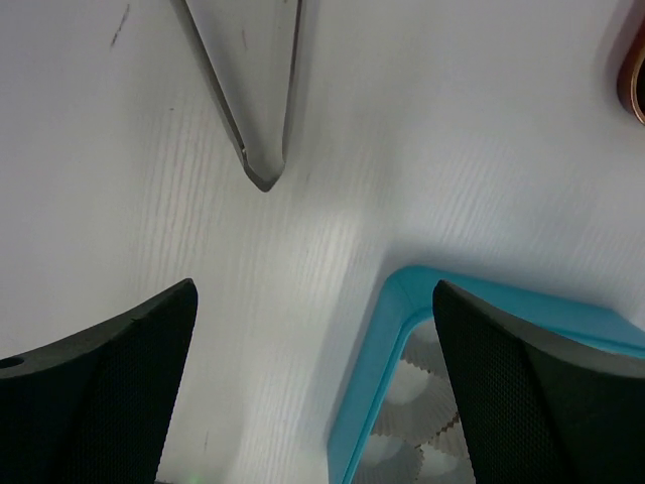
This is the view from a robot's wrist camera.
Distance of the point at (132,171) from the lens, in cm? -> Roughly 23.1 cm from the viewpoint.
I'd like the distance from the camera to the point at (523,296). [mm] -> Maybe 253 mm.
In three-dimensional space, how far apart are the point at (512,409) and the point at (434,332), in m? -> Best guess: 0.152 m.
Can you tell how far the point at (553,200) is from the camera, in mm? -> Roughly 245 mm from the viewpoint.
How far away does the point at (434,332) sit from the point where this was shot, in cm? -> Estimated at 24.3 cm.
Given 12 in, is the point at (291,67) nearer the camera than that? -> Yes
